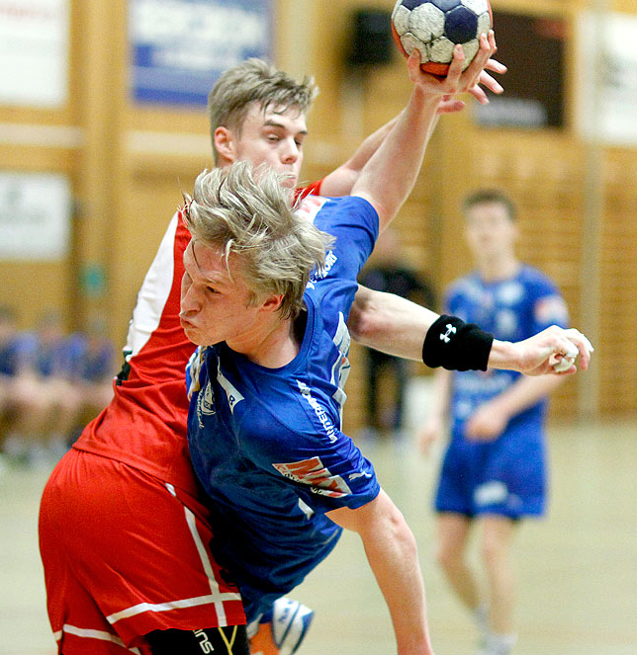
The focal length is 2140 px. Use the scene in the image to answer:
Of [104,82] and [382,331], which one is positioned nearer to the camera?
[382,331]

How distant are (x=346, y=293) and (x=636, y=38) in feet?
77.8

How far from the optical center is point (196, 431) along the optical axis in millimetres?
4643

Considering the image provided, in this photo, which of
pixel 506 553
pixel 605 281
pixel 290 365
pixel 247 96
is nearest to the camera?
pixel 290 365

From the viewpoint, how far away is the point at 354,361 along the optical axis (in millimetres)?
23501

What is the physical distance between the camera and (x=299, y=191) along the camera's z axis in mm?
4664

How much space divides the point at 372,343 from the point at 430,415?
5.06 metres

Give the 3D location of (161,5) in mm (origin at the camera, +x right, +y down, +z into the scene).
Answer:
(-1576, -3241, 21516)

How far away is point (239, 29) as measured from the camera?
22.3 metres

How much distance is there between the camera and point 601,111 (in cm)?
2730

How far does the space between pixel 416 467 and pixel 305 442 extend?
14614 mm

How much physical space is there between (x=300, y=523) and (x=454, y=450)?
15.3 feet

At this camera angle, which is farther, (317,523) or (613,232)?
(613,232)

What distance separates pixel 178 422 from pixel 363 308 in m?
0.53

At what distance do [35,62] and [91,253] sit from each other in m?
1.96

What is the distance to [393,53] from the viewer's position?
2357 cm

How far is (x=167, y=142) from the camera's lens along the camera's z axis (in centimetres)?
2195

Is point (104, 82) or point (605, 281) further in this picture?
point (605, 281)

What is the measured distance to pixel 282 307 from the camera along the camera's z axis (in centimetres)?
441

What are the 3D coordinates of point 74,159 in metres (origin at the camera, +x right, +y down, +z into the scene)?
(-2.43, -1.68, 21.35)

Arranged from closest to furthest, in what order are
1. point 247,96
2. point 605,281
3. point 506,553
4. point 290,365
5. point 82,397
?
point 290,365
point 247,96
point 506,553
point 82,397
point 605,281

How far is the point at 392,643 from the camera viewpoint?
9264mm

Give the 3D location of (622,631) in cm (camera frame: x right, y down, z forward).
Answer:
(133, 134, 939)
